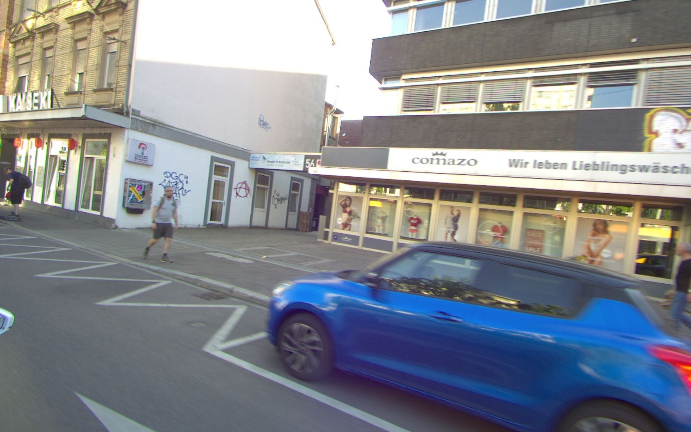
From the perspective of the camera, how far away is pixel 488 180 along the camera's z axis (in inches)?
435

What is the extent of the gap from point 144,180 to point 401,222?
10.1 meters

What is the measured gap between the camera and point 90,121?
12.4 metres

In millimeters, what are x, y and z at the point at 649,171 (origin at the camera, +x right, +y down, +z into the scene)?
(7912, -1366, 9304)

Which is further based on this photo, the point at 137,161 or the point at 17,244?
the point at 137,161

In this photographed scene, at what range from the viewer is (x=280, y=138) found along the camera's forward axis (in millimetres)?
20146

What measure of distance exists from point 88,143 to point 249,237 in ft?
24.2

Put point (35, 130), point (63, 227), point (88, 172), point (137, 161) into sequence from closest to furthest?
point (63, 227) → point (137, 161) → point (88, 172) → point (35, 130)

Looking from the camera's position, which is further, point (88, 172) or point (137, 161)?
point (88, 172)

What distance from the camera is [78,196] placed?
14354 mm

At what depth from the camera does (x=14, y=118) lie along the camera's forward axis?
14505 mm

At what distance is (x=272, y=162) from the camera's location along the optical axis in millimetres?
17375

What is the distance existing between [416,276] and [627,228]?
385 inches

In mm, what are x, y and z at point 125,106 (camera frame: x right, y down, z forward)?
(-8110, -4222, 13016)

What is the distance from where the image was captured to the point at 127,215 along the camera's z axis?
1336 cm

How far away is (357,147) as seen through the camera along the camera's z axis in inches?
534

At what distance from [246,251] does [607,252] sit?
1108cm

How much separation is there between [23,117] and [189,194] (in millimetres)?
6743

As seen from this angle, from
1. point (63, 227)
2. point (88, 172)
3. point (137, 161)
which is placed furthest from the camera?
point (88, 172)

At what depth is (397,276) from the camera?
396cm

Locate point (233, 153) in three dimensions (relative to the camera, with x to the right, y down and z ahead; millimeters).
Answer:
(-5513, -3357, 17230)

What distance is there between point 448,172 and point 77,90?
52.8 feet

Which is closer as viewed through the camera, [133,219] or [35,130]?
[133,219]
